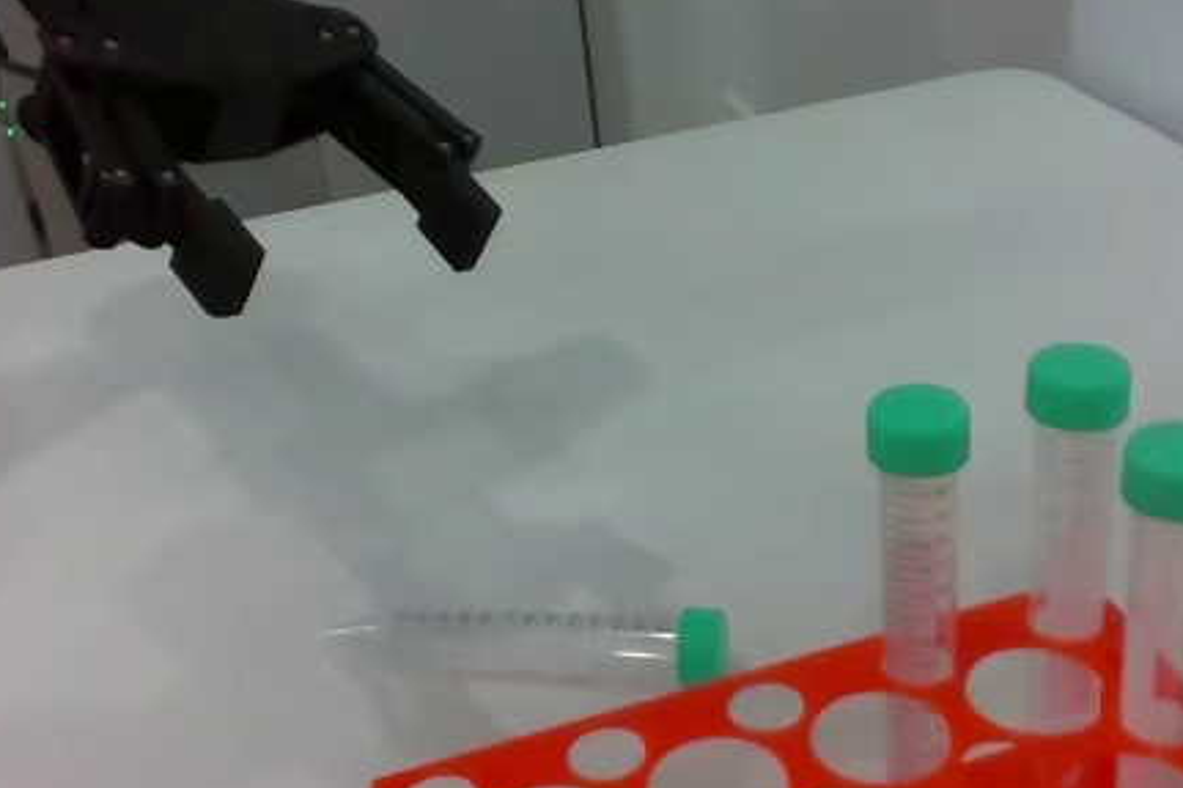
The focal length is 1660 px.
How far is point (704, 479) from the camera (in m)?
0.558
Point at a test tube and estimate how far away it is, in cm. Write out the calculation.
Position in the image: (1077, 385)
Edges: (1078, 344), (1078, 641)
Size in the image = 641 − 344 = 297 px
True size ≈ 6.9 cm
Distance from the camera = focal length × true size ÷ size in the image = 1660 × 6.9 ÷ 297 = 38.6 cm
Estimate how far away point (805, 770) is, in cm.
36.0
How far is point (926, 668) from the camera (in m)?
0.373
